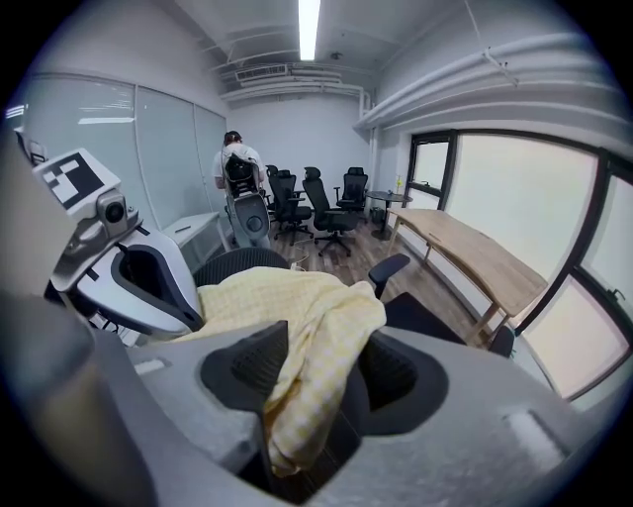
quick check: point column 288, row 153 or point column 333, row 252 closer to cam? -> Point column 333, row 252 sits closer.
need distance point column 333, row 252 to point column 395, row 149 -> Roughly 2.34 metres in a straight line.
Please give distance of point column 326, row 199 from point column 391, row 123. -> roughly 2.12 metres
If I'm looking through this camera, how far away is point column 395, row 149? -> It's 2.39 metres away.
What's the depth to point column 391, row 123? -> Maybe 2.24 metres.
